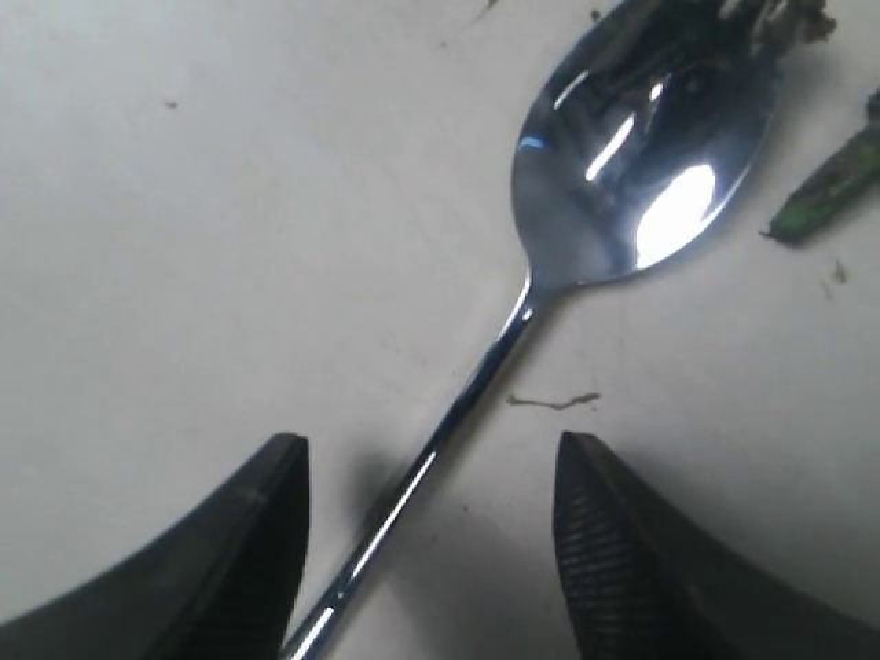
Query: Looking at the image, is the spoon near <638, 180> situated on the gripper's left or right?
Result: Right
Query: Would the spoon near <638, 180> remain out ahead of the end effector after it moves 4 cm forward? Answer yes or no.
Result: No
